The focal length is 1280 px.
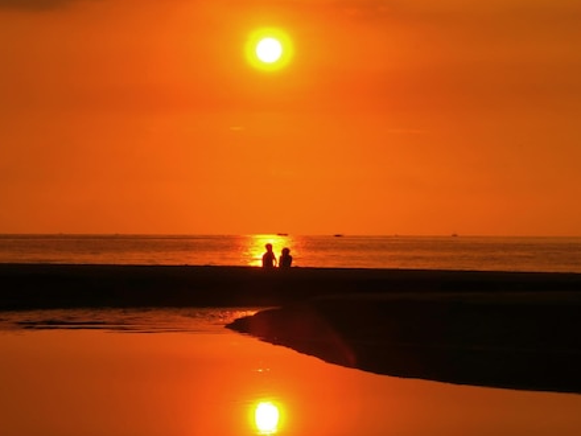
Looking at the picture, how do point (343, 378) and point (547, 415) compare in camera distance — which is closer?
point (547, 415)

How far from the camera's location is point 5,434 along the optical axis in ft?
66.6

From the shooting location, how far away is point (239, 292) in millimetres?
58799

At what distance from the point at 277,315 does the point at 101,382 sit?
17275mm

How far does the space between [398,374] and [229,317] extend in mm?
18640

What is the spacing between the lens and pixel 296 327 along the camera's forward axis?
4000cm

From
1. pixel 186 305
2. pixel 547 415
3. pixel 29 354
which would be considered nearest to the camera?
pixel 547 415

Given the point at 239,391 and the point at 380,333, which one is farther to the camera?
the point at 380,333

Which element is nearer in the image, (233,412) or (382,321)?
(233,412)

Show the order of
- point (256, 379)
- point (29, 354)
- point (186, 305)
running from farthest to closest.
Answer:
point (186, 305)
point (29, 354)
point (256, 379)

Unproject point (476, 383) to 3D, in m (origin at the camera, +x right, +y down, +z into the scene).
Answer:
(3.90, 3.48, 26.91)

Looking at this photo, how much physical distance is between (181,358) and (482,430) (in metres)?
12.1

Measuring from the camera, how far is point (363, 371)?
96.0 feet

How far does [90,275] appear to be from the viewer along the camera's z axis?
65.9 m

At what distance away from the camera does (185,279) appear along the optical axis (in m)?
62.9

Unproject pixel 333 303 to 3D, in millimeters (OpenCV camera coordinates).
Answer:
(1387, 2754, 41418)

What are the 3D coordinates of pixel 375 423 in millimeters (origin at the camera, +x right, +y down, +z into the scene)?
(1451, 3499, 21815)

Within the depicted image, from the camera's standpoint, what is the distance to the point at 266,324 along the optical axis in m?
41.6

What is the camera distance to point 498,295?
132 feet

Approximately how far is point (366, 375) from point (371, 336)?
702 cm

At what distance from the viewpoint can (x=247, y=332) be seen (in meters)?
40.4

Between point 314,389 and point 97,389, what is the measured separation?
438 cm

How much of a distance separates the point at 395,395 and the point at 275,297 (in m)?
31.6
